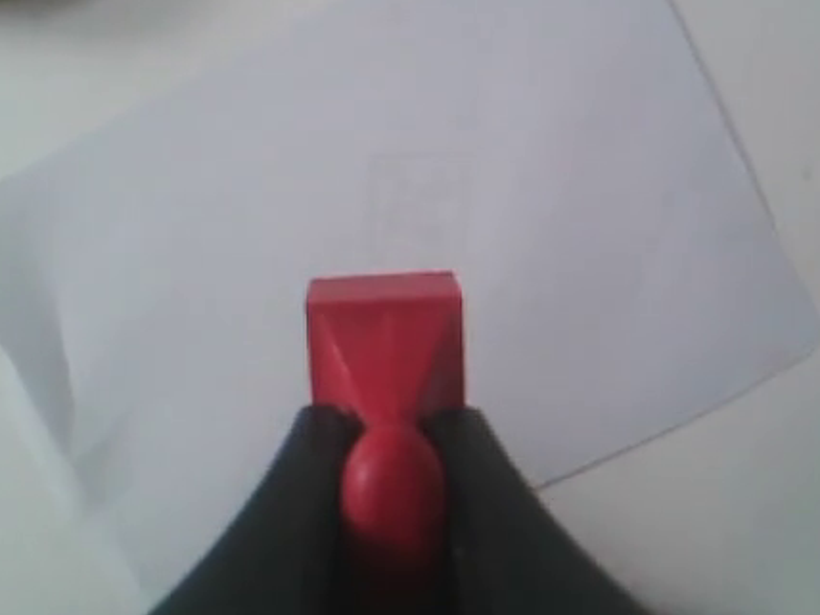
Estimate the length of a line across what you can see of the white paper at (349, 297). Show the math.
True size ≈ 15.0 cm
Opposite edges: (63, 451), (715, 102)
Size in pixels = √((715 - 63)² + (451 - 102)²) = 740 px
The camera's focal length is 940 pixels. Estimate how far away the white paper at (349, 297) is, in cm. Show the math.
Depth = focal length × true size / size in pixels = 940 × 15.0 / 740 = 19.1 cm
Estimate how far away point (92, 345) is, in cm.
19.5
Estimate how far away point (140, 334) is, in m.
0.195
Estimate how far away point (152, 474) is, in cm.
19.6
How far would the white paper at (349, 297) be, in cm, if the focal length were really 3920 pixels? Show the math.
Depth = focal length × true size / size in pixels = 3920 × 15.0 / 740 = 79.5 cm
